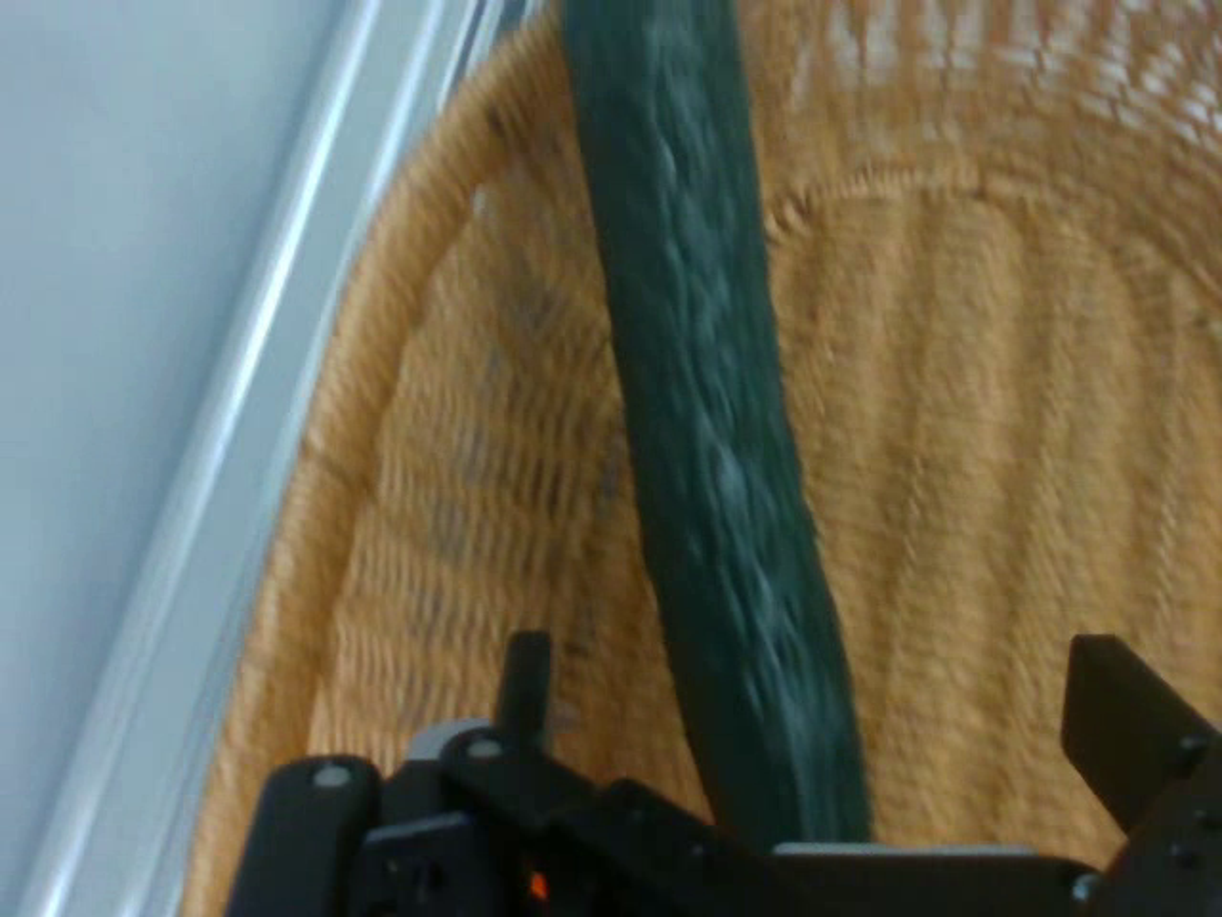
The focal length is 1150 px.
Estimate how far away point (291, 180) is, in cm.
40.6
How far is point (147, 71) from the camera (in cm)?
39.2
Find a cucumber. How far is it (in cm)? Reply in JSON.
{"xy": [655, 65], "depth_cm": 22.7}
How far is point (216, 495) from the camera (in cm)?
37.9
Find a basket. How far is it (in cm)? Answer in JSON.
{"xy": [990, 176], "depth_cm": 31.9}
